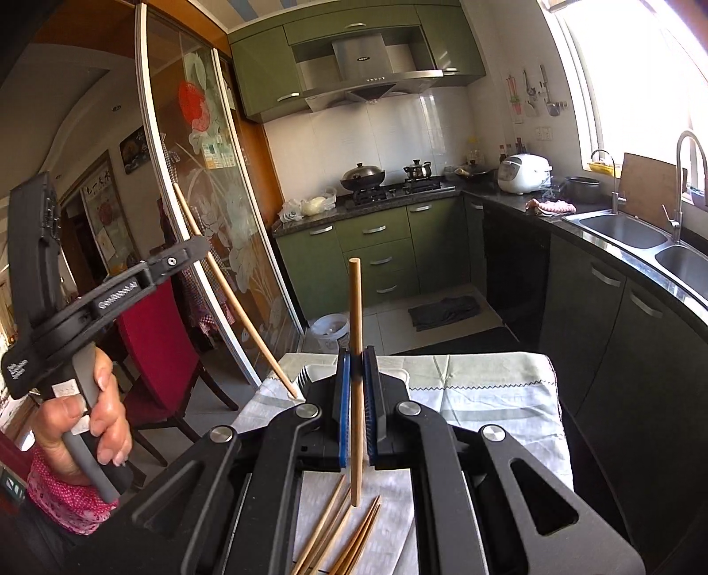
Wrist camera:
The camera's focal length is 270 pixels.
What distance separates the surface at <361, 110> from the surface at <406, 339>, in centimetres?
176
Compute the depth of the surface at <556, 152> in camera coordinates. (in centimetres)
111
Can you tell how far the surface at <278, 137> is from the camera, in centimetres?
189
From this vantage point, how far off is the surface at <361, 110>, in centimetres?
181
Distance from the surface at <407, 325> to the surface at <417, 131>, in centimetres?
153
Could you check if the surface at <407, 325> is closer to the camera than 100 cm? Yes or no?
No
